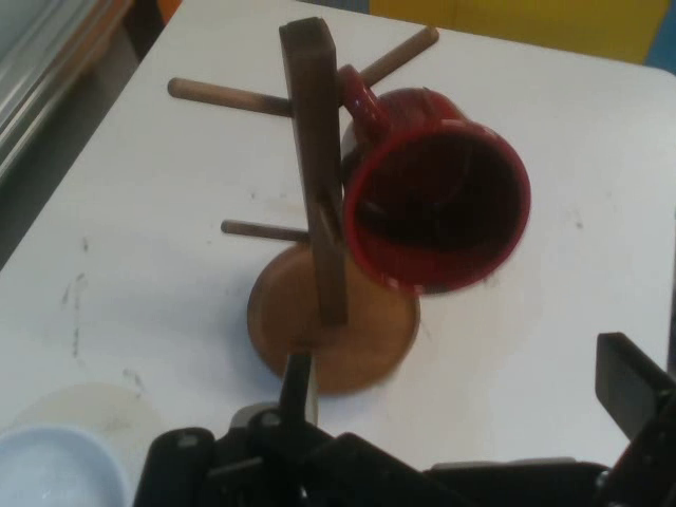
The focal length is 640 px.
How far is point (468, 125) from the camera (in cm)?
31.1
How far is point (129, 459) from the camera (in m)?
0.508
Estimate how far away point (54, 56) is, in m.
0.743
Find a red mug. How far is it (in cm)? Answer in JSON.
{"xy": [437, 206], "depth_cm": 41.0}
